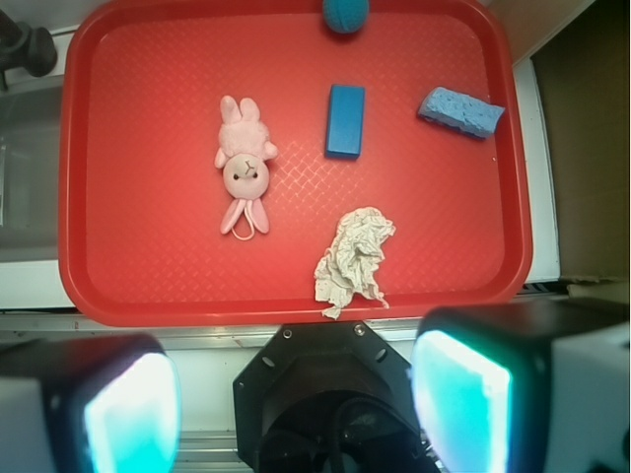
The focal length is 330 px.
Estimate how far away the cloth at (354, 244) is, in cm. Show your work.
Actual span ~ 7.7 cm
Endpoints: (350, 302), (358, 208)
Apparent span = sqrt((358 - 350)**2 + (302 - 208)**2) = 94 px
Distance from the camera = focal length * actual span / apparent span = 330 * 7.7 / 94 = 27.0 cm
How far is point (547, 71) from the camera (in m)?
0.29
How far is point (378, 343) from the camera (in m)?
0.27
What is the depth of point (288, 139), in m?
0.28
